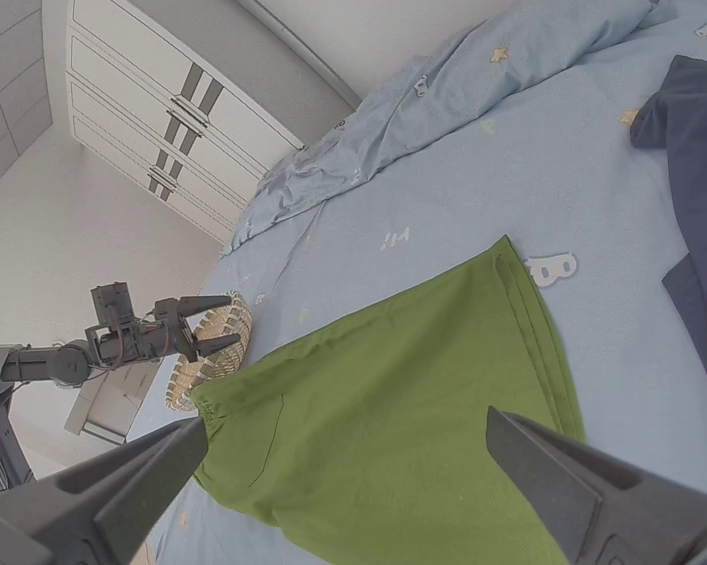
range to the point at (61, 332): 237.4 cm.
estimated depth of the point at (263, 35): 125.2 cm.
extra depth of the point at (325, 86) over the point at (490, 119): 107.2 cm.
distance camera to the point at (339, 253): 53.5 cm.
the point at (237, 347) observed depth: 51.7 cm.
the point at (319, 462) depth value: 25.5 cm.
